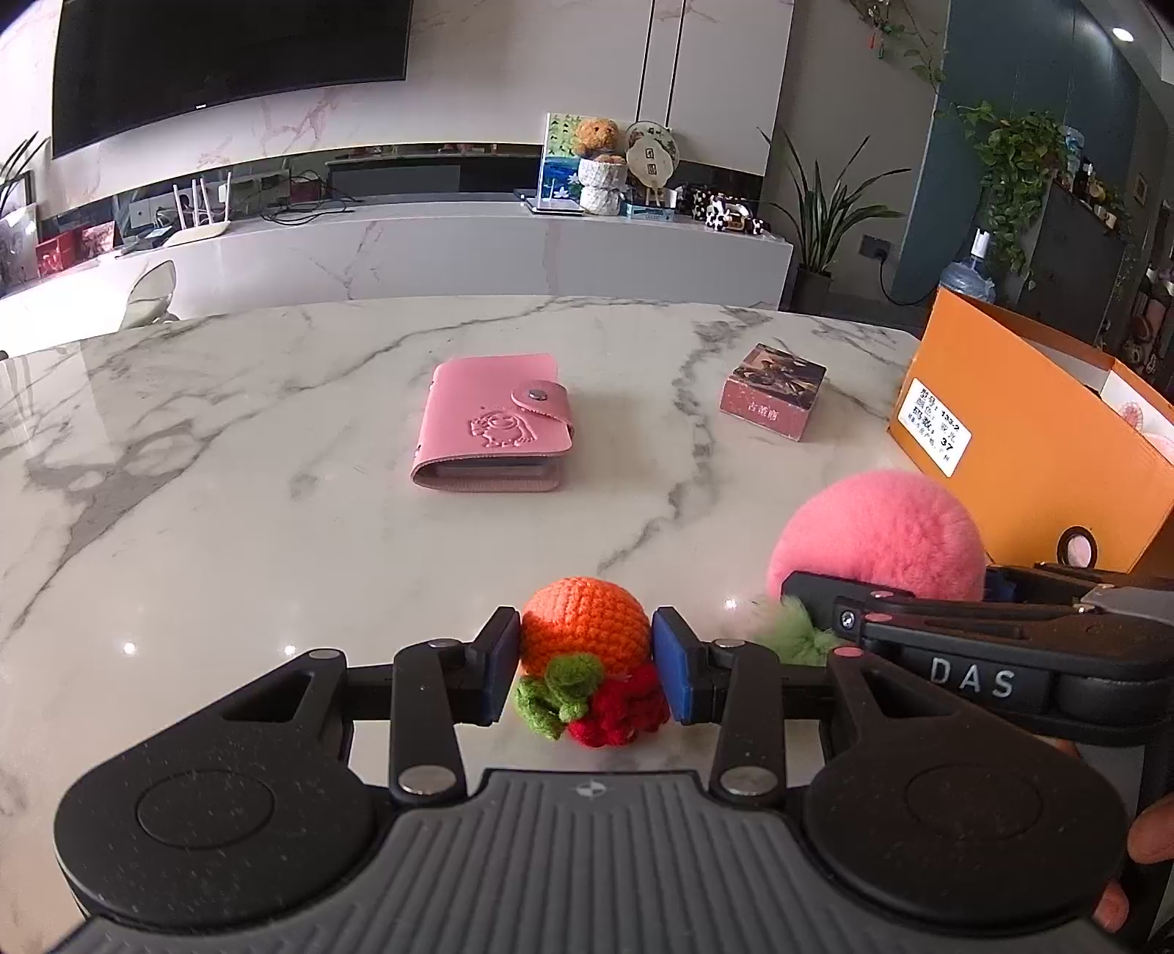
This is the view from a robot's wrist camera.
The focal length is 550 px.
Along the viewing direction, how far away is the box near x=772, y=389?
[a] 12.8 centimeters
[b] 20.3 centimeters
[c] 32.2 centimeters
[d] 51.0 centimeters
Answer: c
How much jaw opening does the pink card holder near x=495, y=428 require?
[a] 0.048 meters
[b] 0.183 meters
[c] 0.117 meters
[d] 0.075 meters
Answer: d
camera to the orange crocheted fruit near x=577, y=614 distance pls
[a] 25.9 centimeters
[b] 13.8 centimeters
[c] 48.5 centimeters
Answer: b
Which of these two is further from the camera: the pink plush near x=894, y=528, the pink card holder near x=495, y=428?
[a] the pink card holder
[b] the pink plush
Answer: a
